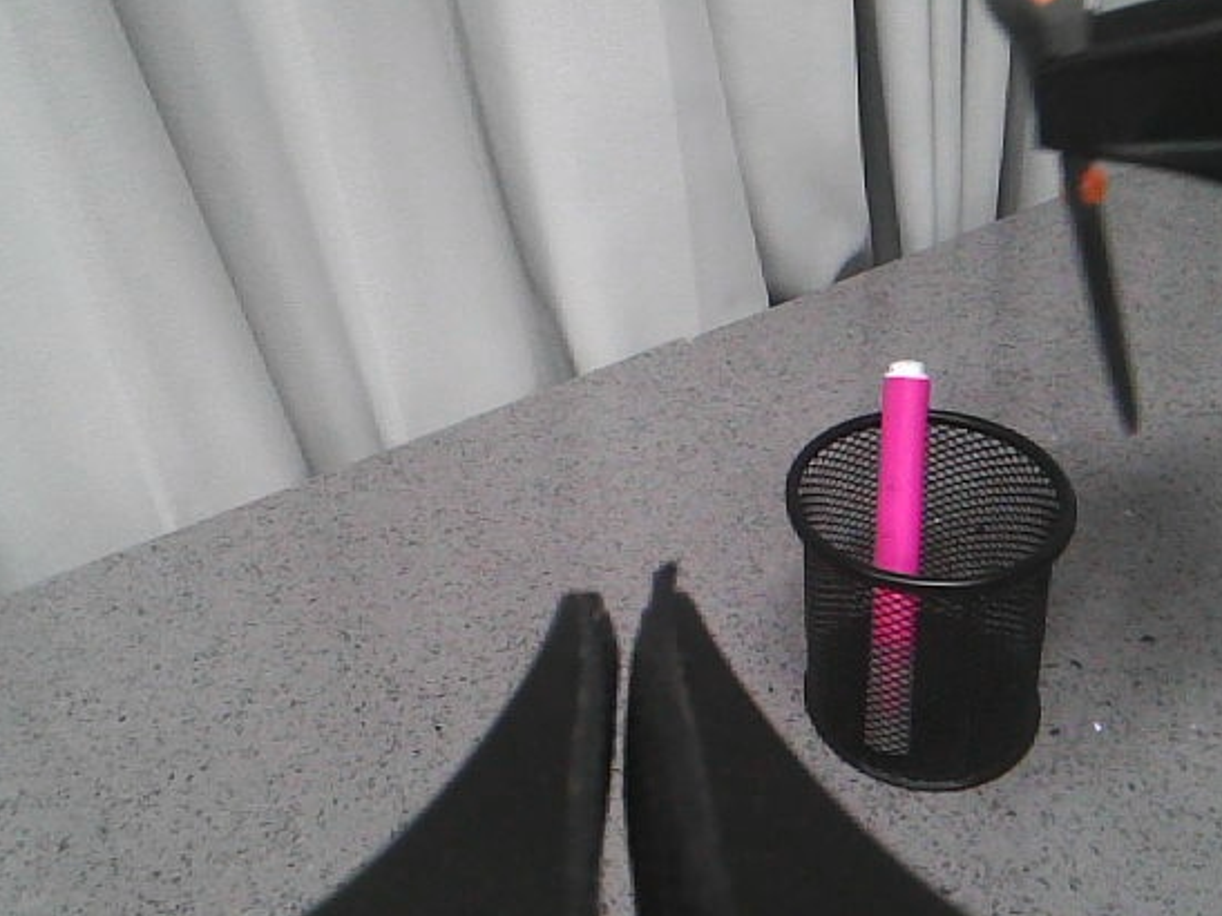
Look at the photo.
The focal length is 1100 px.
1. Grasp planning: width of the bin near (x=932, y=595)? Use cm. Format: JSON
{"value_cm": 7.3}
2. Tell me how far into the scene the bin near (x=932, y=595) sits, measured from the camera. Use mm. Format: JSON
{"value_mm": 317}
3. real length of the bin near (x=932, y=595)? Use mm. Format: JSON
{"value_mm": 125}
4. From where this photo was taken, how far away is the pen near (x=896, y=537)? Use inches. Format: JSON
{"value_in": 13.6}
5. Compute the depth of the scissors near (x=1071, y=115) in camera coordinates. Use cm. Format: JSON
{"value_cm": 25.9}
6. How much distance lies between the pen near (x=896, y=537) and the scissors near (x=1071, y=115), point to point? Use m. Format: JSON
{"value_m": 0.144}
